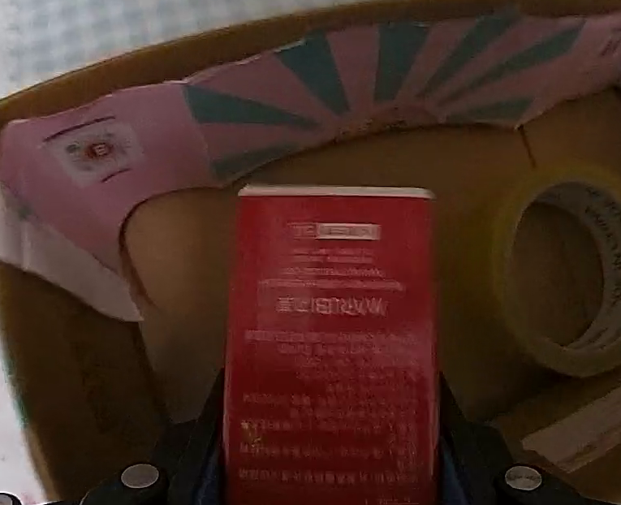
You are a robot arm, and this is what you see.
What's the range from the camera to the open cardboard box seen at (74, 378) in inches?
Approximately 5.5 inches.

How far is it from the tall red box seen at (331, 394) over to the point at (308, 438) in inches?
Approximately 0.3 inches.

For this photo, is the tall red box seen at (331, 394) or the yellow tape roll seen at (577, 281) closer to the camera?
The tall red box.

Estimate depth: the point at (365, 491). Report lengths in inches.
Approximately 3.1 inches.

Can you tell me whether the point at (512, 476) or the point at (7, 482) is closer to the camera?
The point at (512, 476).

